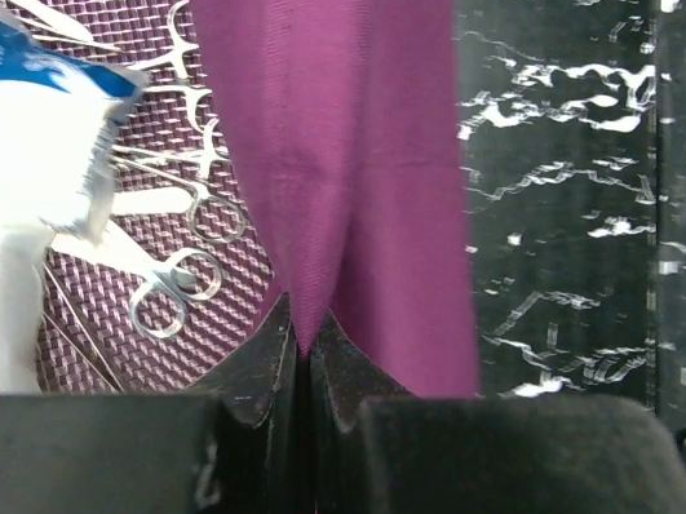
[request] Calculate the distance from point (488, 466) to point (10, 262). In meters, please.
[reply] 0.25 m
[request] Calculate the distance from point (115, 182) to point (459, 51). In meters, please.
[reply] 0.20 m
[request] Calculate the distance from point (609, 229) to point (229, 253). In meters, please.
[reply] 0.23 m
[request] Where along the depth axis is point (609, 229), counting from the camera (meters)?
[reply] 0.32 m
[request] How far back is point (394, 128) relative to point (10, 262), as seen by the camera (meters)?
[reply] 0.05 m
